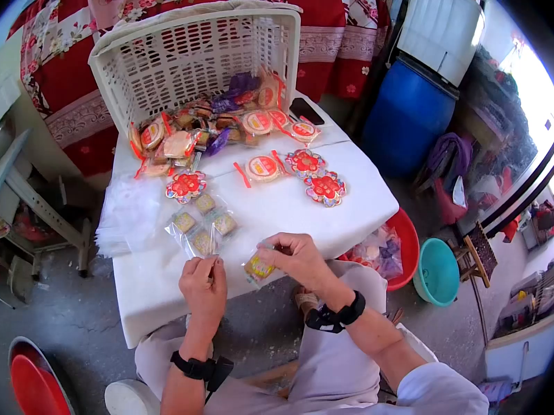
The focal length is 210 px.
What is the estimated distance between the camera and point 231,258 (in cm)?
38.2

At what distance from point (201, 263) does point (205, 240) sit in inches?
2.98

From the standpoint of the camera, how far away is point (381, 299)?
0.374 m

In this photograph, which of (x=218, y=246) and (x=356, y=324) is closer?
(x=356, y=324)

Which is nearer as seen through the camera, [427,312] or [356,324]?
[356,324]

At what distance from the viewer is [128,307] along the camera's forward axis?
0.298 meters

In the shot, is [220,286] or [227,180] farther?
[227,180]

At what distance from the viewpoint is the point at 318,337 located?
1.394ft

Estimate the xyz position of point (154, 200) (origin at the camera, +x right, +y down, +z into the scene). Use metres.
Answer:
(-0.272, -0.019, 0.419)

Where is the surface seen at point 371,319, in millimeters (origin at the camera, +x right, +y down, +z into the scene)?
(166, 185, 301)

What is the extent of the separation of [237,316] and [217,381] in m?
0.488

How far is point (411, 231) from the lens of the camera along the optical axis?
89.0 cm

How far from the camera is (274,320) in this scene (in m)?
0.752

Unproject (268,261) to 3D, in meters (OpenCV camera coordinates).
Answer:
(-0.011, 0.081, 0.313)

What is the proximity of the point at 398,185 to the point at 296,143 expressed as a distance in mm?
1002

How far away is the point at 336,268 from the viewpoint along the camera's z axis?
0.518 m

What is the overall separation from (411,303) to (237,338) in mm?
842

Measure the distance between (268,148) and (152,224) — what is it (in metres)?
0.340

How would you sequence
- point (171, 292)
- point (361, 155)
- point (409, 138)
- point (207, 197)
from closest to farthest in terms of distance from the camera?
point (171, 292), point (207, 197), point (361, 155), point (409, 138)

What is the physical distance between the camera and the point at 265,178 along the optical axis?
47.0cm

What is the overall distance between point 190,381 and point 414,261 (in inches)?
38.54

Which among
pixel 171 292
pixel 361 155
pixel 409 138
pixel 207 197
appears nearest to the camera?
pixel 171 292

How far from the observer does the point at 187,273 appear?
0.300 m
